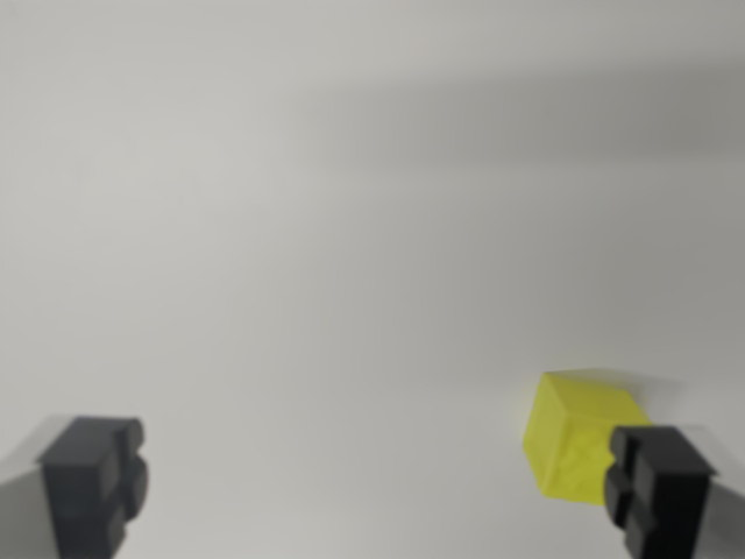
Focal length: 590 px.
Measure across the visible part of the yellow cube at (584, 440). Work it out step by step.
Actual span: about 8.3 cm
Endpoints: (573, 500), (598, 369)
Span in pixels = sqrt((598 - 573)^2 + (500 - 369)^2) = 133 px
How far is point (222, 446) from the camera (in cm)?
39.9
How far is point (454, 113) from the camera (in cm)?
33.2
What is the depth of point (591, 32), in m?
0.32
